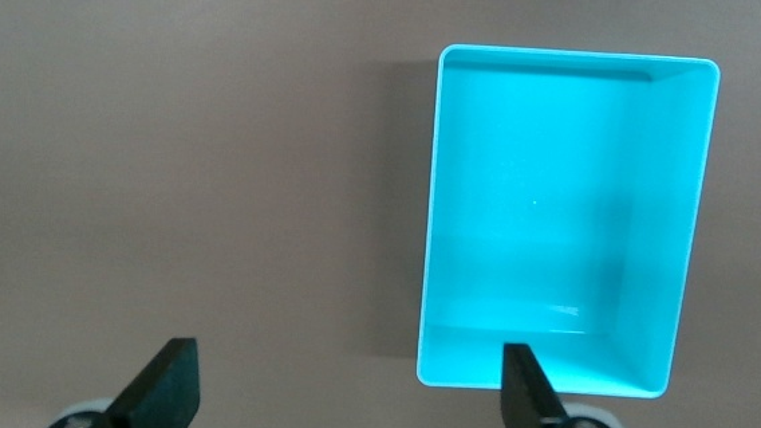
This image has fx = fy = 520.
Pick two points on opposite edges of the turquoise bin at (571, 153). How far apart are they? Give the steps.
True size ~ 25.2 cm
Edge pixels: (429, 212), (693, 231)
Size in pixels = sqrt((693 - 429)**2 + (231 - 212)**2) = 265 px
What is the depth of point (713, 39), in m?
0.528
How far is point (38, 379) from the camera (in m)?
0.612
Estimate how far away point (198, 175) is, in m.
0.563
